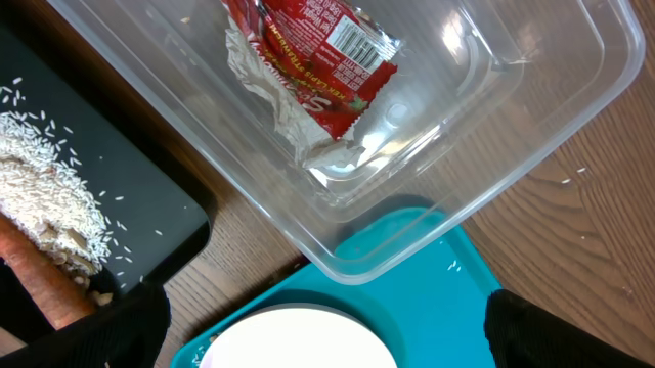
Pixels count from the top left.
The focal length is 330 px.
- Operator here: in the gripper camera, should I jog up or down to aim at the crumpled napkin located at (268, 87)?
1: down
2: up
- 2
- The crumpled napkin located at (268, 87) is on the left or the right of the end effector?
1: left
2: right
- 1
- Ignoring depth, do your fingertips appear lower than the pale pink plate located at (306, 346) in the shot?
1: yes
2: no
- 2
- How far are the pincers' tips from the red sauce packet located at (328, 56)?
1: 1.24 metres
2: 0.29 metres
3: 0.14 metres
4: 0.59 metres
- 3
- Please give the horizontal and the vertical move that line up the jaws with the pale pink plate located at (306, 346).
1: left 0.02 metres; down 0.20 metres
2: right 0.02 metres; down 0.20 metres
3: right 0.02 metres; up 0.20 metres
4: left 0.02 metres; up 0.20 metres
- 1
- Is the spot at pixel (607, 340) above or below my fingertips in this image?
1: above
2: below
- 2
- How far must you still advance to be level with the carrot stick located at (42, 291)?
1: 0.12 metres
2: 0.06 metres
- 1
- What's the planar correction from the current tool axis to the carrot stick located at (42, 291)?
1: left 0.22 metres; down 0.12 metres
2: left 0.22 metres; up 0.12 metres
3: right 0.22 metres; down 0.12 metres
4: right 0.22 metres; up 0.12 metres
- 1
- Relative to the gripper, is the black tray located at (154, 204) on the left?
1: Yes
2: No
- 1
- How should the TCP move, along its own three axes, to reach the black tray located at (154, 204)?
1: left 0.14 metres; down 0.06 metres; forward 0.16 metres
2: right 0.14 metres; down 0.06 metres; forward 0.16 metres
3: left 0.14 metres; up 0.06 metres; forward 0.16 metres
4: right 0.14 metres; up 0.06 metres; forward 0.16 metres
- 1
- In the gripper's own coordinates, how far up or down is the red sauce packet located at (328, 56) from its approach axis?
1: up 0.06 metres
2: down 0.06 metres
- 1
